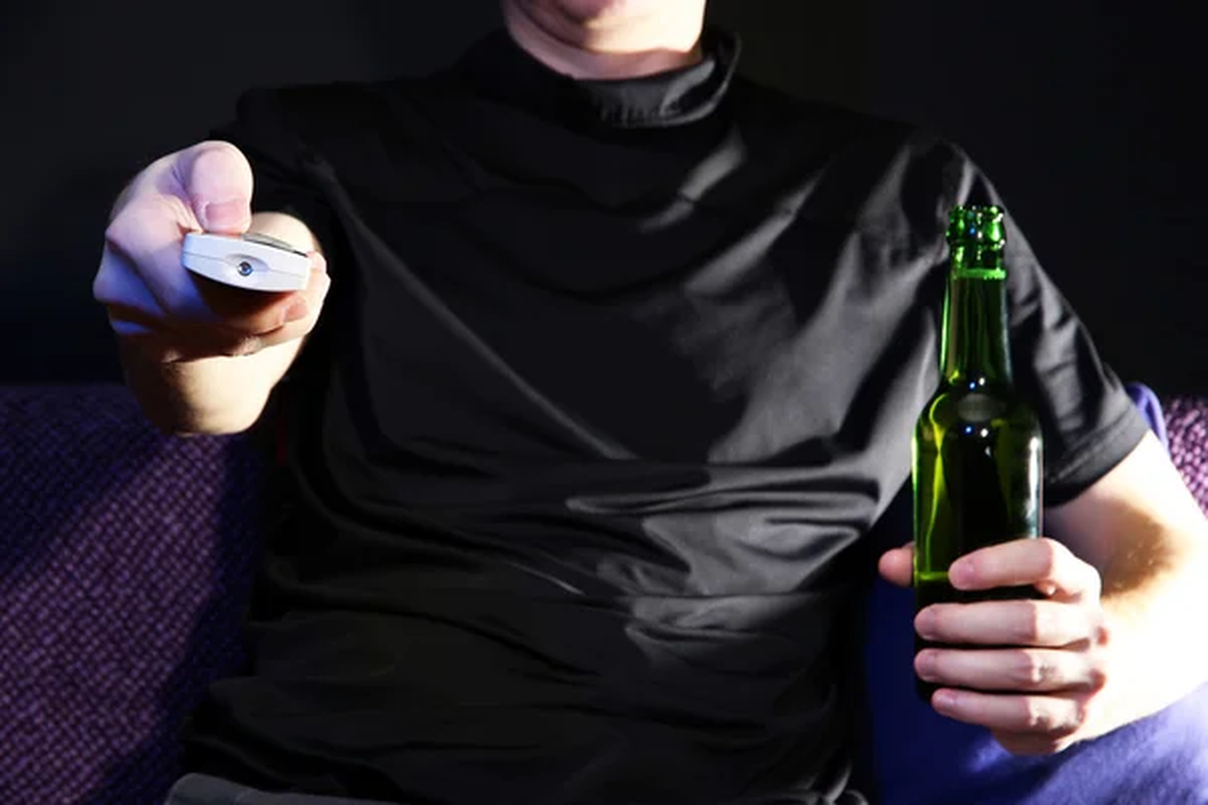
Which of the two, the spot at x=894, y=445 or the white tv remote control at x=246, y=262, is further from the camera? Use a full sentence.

Comparing the spot at x=894, y=445 with the white tv remote control at x=246, y=262, the object at greater depth is the spot at x=894, y=445.

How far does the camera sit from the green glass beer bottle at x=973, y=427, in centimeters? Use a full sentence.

Looking through the camera, the green glass beer bottle at x=973, y=427 is about 109.3 cm away.

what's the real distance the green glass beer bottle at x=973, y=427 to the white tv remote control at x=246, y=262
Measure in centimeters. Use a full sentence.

Taking depth into account, the green glass beer bottle at x=973, y=427 and the white tv remote control at x=246, y=262 are 34.0 cm apart.

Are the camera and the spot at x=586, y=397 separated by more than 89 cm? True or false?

True.

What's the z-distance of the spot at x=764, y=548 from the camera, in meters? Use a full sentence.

Along the camera's viewing axis, the spot at x=764, y=548 is 1.258 m out.

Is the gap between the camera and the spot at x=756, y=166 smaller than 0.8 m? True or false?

False.

